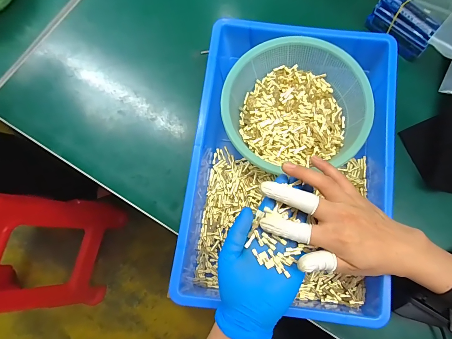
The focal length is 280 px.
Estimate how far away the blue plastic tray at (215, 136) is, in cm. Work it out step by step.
Edge pixels: (289, 26), (289, 316)
Actual size ≈ 38.0 cm
Size in the image = 316 − 26 = 290 px
Depth = focal length × actual size ÷ size in the image = 280 × 38.0 ÷ 290 = 36.7 cm
